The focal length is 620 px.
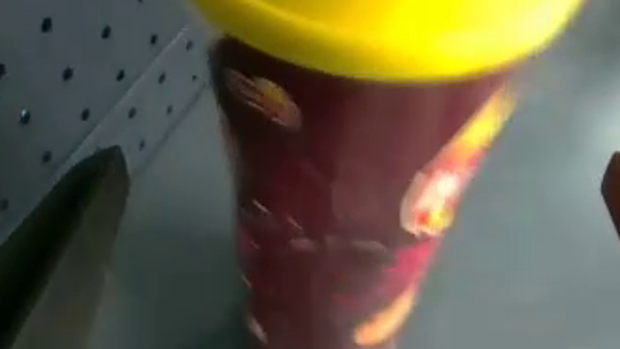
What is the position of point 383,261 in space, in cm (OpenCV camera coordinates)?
(1.7, 2.1, 14.5)

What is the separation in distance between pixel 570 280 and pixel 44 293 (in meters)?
0.256

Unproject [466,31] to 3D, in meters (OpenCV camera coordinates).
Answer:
(0.022, -0.020, 0.087)

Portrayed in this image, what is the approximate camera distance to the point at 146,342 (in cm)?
26.7

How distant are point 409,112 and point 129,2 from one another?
0.199 m

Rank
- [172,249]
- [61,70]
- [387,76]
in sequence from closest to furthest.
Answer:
[387,76] < [61,70] < [172,249]

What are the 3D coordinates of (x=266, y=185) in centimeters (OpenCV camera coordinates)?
(-0.9, 0.3, 12.8)

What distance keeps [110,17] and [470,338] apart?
205mm

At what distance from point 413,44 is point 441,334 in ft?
0.685

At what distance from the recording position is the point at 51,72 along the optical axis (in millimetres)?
237

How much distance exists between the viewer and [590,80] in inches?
14.13

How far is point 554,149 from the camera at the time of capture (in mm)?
329

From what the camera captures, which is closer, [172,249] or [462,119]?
[462,119]

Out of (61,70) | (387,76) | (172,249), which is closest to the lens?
(387,76)

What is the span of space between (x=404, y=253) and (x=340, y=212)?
1.07 inches

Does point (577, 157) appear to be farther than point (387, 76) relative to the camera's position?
Yes

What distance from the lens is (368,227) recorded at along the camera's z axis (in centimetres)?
13.0

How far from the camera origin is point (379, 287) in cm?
15.9

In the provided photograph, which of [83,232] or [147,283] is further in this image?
[147,283]

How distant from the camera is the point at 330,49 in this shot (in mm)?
89

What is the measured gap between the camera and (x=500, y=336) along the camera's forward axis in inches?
10.63

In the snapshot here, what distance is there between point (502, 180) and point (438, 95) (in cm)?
23.6

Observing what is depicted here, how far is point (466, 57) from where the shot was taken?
90 mm
